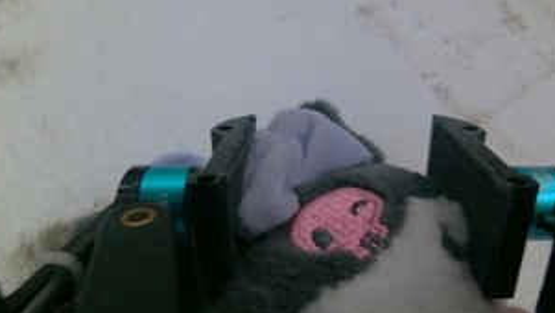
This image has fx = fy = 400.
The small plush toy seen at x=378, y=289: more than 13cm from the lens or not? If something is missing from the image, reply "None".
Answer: nope
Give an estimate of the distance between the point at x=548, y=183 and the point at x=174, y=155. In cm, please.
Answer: 10.6
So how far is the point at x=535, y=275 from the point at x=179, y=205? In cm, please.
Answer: 10.5
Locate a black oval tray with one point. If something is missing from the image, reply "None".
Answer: None
